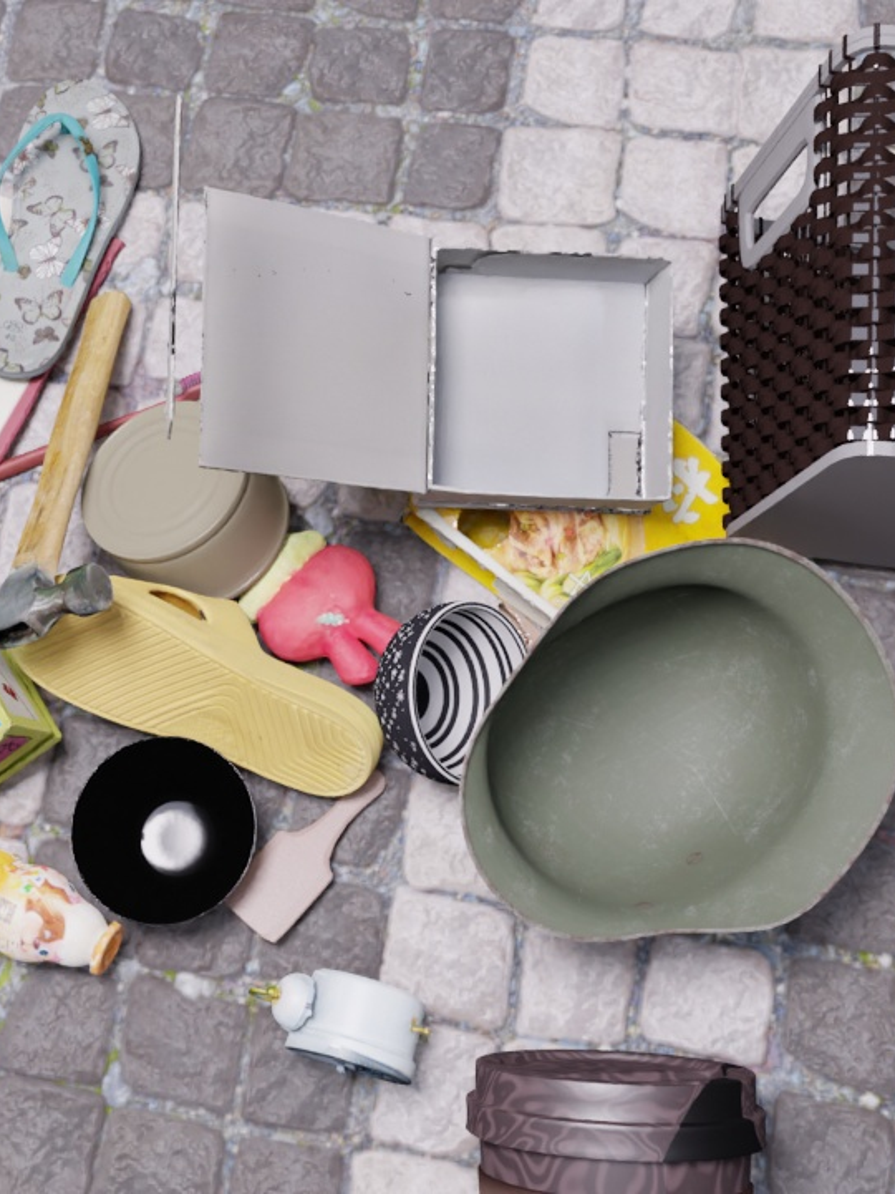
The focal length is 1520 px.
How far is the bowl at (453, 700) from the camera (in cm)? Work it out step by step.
Edge pixels: (493, 605), (407, 767)
Physical size parallel to the image plane ≈ 12.0 cm
Size in pixels = √((493 - 407)² + (767 - 605)²) = 183 px
Depth = focal length × physical size / size in pixels = 1520 × 12.0 / 183 = 99.7 cm
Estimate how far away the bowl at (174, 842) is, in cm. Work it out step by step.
Edge pixels: (164, 736), (164, 925)
Physical size parallel to the image plane ≈ 12.6 cm
Size in pixels = 925 - 736 = 189 px
Depth = focal length × physical size / size in pixels = 1520 × 12.6 / 189 = 101.3 cm
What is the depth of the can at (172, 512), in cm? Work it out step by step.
Edge pixels: (106, 438), (255, 582)
Physical size parallel to the image plane ≈ 14.2 cm
Size in pixels = √((255 - 106)² + (582 - 438)²) = 207 px
Depth = focal length × physical size / size in pixels = 1520 × 14.2 / 207 = 104.3 cm
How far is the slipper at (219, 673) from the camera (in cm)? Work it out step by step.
Edge pixels: (17, 647), (370, 779)
Physical size parallel to the image plane ≈ 25.3 cm
Size in pixels = √((370 - 17)² + (779 - 647)²) = 377 px
Depth = focal length × physical size / size in pixels = 1520 × 25.3 / 377 = 102.0 cm
